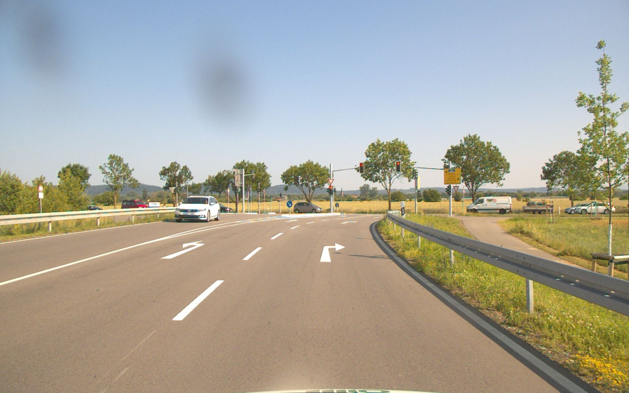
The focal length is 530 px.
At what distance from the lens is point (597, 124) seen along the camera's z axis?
11.1 m

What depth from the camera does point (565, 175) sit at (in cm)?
1137

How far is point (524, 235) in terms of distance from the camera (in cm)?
3908

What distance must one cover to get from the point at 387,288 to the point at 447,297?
1.14 metres

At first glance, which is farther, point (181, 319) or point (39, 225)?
point (39, 225)

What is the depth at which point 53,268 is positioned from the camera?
1062cm

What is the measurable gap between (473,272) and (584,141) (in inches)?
152

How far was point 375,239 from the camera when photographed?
736 inches

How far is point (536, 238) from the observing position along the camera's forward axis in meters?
37.2

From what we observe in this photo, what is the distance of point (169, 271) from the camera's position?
10391mm

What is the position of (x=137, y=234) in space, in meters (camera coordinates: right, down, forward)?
(-6.76, 1.46, 19.63)

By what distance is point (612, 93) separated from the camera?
11.4 metres

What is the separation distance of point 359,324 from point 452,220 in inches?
1925

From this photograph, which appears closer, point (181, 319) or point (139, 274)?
point (181, 319)

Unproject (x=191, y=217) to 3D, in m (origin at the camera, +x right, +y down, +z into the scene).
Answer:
(-7.19, 1.30, 29.73)

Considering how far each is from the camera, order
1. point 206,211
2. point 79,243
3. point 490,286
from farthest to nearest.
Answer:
point 206,211 > point 79,243 > point 490,286

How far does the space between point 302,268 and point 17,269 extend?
5.62 metres

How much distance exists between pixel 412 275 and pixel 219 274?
369 cm

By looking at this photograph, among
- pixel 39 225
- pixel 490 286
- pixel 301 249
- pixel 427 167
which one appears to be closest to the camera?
pixel 490 286

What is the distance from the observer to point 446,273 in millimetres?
9756

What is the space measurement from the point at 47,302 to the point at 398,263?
723 cm

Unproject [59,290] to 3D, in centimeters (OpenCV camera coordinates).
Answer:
(-408, 145, 830)
